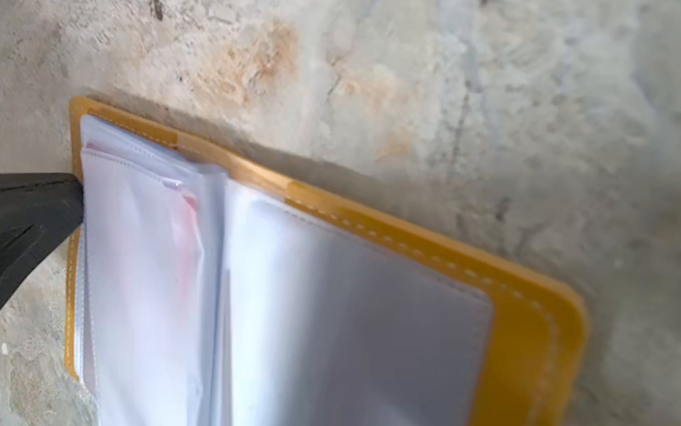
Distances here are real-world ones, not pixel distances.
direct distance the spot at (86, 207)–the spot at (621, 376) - 14.1 centimetres.
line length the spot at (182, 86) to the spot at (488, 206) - 8.4 centimetres.
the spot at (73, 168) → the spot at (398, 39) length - 13.7 centimetres.
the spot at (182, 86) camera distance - 14.1 centimetres.
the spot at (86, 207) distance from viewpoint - 16.1 centimetres.
